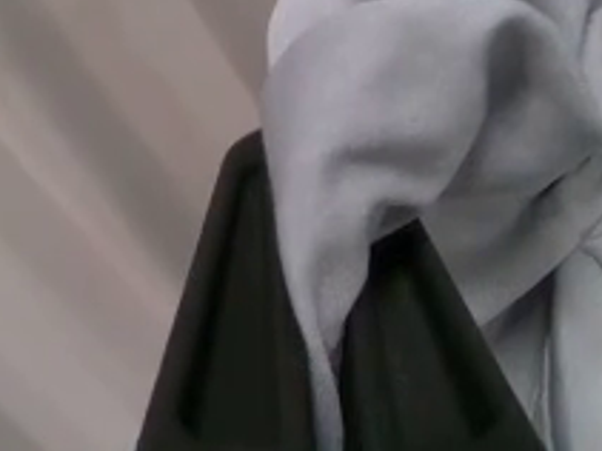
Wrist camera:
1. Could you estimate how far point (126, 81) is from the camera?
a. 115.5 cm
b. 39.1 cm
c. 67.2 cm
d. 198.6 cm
a. 115.5 cm
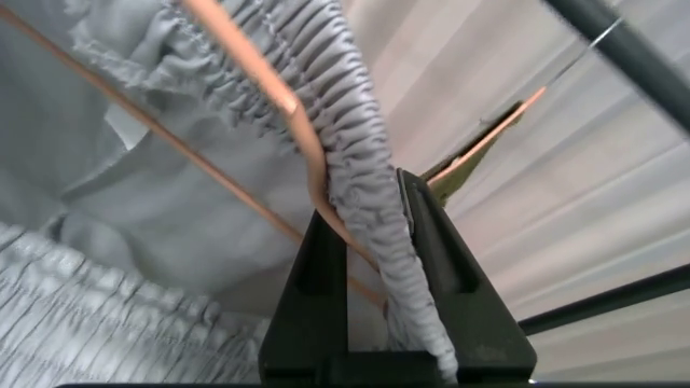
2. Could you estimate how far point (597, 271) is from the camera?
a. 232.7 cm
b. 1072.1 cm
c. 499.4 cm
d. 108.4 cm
d. 108.4 cm
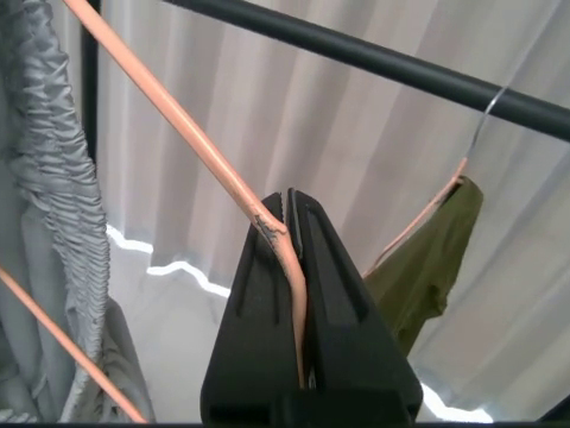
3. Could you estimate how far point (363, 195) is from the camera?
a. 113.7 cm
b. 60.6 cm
a. 113.7 cm
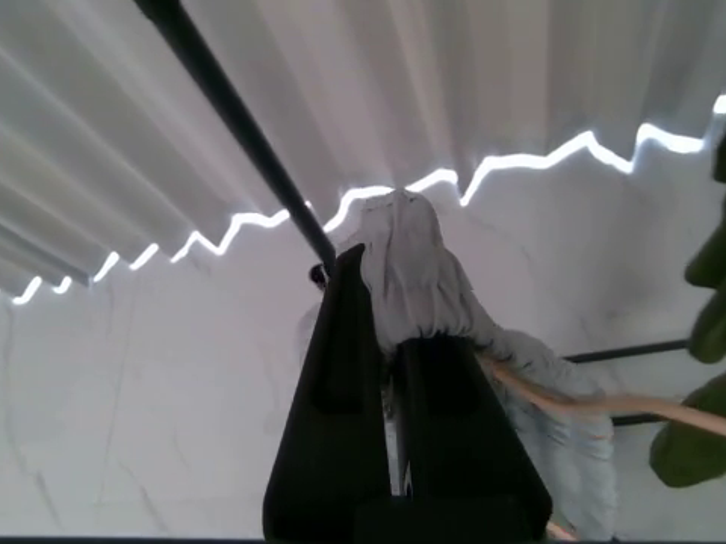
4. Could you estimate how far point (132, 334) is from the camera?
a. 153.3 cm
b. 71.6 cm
a. 153.3 cm
